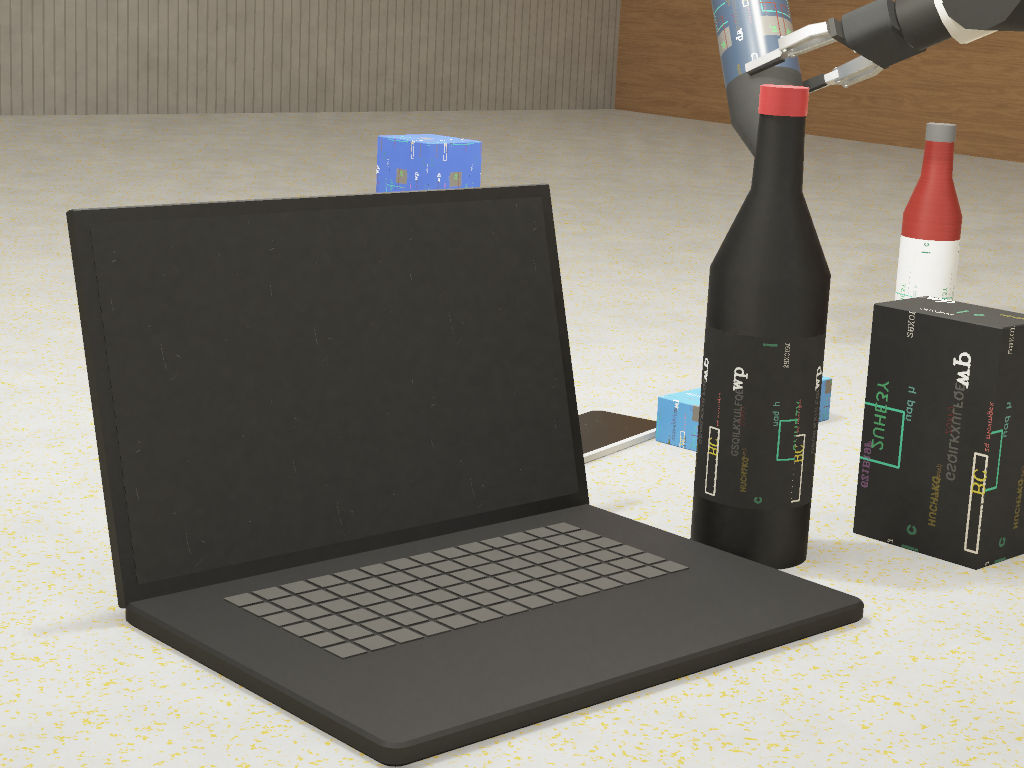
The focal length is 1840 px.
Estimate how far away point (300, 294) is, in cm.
110.8
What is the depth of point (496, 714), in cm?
89.2
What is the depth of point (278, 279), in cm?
109.8
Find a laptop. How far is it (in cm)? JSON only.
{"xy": [384, 470], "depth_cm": 114.1}
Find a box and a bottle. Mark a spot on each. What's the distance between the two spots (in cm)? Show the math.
Box: pixel (944, 431), depth ~ 119.4 cm
Bottle: pixel (764, 356), depth ~ 113.8 cm
Offset in the image plane ~ 13.3 cm
Depth offset = 119.4 - 113.8 = 5.6 cm
Straight-line distance = sqrt(offset in the image plane**2 + depth offset**2) = sqrt(13.3**2 + 5.6**2) = 14.4 cm
